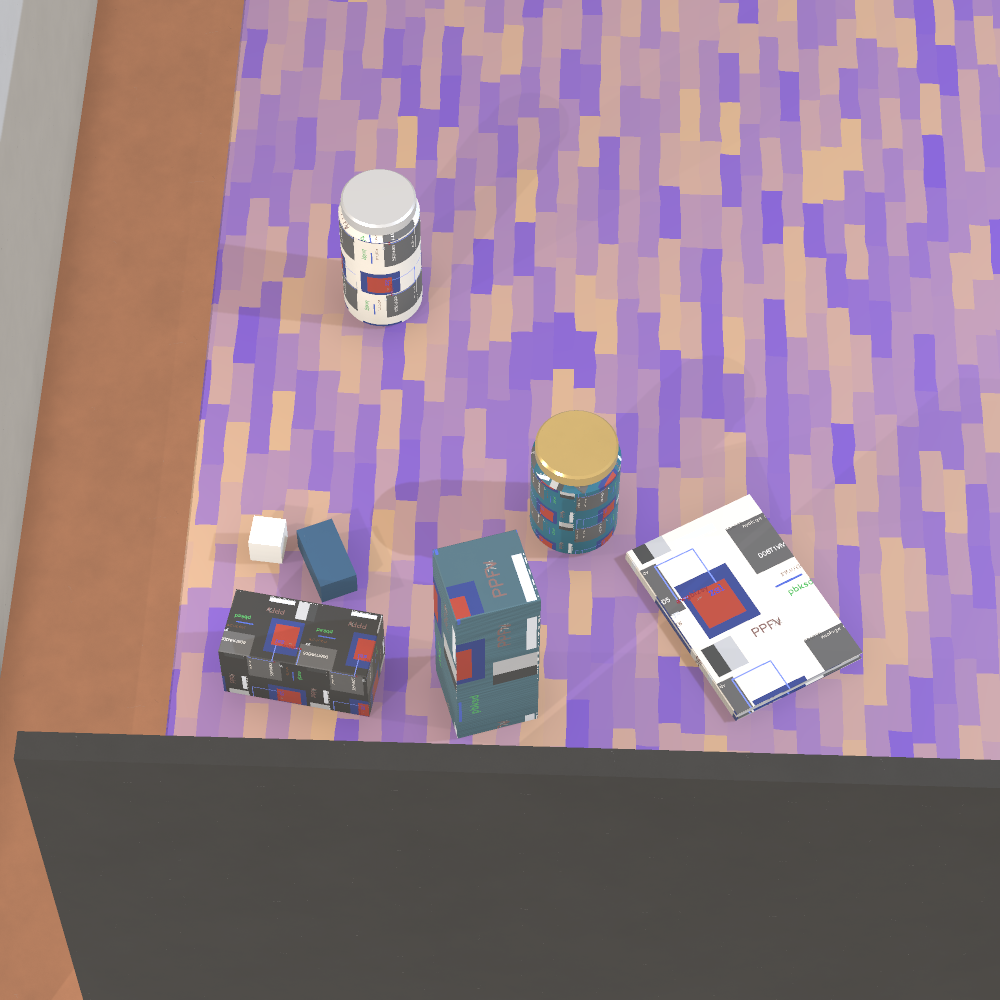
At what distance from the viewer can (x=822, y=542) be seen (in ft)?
8.612

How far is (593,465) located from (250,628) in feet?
1.071

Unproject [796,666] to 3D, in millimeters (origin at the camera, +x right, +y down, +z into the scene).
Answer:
(258, 145, 2542)

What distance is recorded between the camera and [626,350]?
274.1cm

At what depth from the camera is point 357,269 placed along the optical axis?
2685 millimetres

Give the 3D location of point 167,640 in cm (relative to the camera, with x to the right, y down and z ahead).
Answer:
(-37.2, 15.7, 326.9)

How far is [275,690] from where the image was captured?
8.264ft

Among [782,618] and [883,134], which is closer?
[782,618]

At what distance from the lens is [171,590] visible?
3.305 meters

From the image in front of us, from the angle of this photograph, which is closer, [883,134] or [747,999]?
[747,999]

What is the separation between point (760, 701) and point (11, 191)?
1.161 metres

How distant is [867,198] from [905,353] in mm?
188

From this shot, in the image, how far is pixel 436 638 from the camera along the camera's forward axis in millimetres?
2495

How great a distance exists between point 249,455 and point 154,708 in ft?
2.064

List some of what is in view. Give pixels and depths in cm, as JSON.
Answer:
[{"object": "box", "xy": [486, 633], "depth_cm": 237.9}, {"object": "block", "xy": [327, 560], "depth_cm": 258.1}]

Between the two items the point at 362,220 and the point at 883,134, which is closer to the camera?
the point at 362,220

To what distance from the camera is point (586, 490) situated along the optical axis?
252.8 centimetres

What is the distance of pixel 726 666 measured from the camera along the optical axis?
2542 mm
